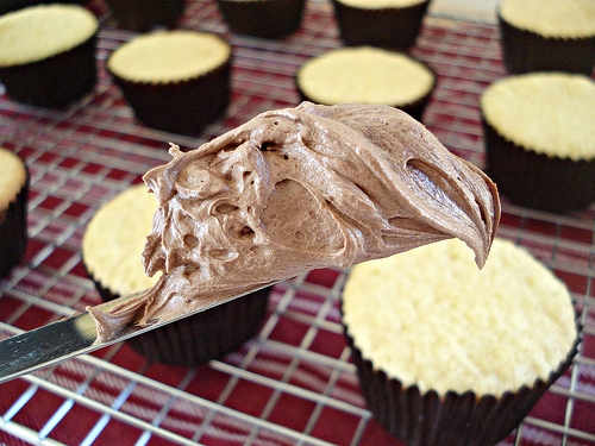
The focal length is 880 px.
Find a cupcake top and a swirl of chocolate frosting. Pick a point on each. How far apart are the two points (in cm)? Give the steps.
Cupcake top: at (459, 319), depth ≈ 26.6 cm
Swirl of chocolate frosting: at (304, 202), depth ≈ 21.5 cm
Offset across the image ≈ 5.8 cm
Depth offset = 26.6 - 21.5 = 5.1 cm
Distance = sqrt(offset across the image^2 + depth offset^2) = sqrt(5.8^2 + 5.1^2) = 7.7 cm
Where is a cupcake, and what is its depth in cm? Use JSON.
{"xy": [130, 277], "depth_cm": 28.3}
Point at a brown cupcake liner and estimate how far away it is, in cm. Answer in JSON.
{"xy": [200, 330], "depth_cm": 28.0}
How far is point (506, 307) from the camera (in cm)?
26.9
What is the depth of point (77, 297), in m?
0.32
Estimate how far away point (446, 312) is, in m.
0.27
